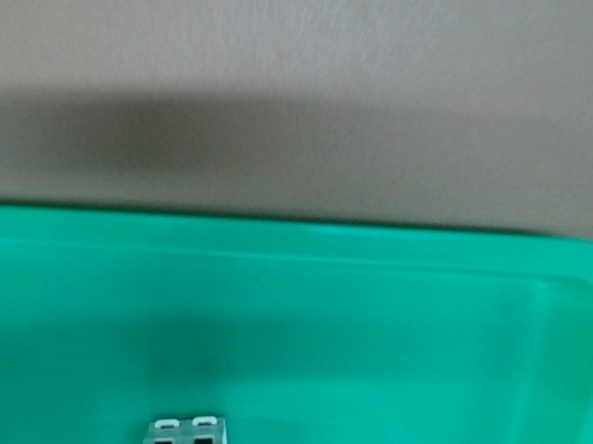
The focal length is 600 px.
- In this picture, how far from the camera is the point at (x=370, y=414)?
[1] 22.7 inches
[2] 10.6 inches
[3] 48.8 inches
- 2
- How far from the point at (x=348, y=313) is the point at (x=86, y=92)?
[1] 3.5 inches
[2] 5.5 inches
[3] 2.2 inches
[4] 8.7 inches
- 2
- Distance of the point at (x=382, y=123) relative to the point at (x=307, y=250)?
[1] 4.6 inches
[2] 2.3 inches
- 2
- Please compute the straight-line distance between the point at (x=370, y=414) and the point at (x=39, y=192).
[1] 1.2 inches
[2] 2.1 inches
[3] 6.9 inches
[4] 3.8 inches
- 3
